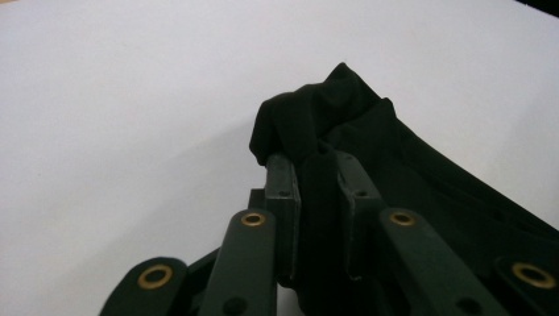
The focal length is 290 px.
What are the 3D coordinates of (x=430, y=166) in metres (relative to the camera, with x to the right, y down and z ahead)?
(0.091, 0.005, 0.172)

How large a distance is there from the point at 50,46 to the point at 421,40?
317 mm

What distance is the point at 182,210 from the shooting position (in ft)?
0.48

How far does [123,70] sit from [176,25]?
69 mm

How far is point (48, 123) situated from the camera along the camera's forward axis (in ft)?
0.55

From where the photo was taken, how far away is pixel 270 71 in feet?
0.72

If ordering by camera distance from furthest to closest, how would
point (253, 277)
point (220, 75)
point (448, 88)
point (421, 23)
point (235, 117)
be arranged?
point (421, 23)
point (448, 88)
point (220, 75)
point (235, 117)
point (253, 277)

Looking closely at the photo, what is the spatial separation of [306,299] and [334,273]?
11 millimetres

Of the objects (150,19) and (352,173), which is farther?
(150,19)

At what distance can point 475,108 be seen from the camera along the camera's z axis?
0.23 metres

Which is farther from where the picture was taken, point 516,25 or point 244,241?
point 516,25

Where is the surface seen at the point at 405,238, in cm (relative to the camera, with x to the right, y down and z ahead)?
(2.7, 1.7, 6.2)

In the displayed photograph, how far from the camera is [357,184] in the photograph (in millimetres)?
80

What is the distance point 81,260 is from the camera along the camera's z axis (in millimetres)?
125

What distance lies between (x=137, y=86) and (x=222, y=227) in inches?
4.69

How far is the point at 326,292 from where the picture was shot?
79mm

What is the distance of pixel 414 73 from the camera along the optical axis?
246 mm

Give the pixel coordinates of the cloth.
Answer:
[343, 104]
